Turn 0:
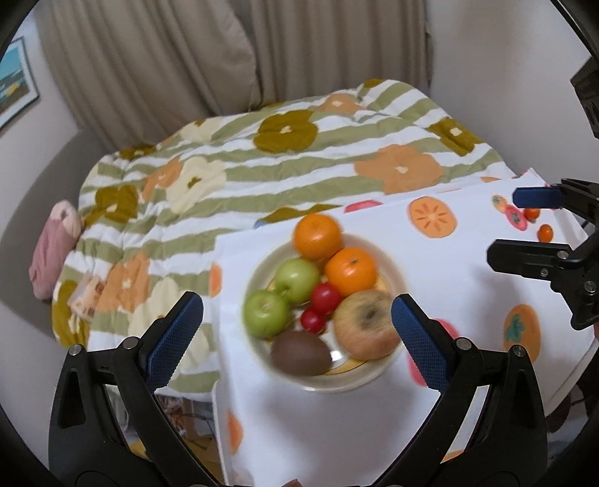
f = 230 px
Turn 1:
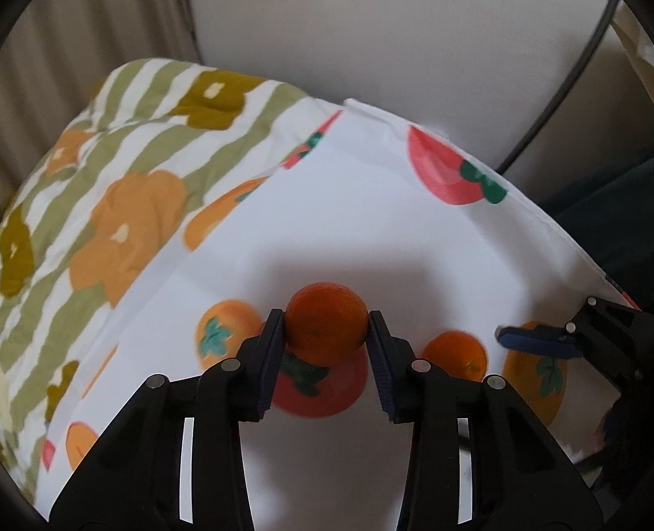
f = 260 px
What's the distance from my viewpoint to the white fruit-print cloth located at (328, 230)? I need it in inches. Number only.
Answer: 6.3
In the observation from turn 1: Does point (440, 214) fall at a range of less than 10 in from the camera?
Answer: yep
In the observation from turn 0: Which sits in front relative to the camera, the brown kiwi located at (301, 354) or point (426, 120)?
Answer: brown kiwi located at (301, 354)
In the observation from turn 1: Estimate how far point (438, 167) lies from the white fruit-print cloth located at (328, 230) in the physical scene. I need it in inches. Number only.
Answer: 3.6
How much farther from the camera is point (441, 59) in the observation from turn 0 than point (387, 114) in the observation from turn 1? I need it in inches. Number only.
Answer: 26.3
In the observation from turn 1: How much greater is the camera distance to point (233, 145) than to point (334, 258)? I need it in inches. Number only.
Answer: 9.8
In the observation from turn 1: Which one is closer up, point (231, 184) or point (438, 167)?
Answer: point (438, 167)
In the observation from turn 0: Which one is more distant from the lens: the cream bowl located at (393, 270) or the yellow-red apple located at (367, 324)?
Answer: cream bowl
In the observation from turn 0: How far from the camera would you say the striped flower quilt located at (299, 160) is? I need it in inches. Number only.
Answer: 29.4
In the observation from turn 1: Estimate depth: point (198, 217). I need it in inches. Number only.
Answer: 7.2
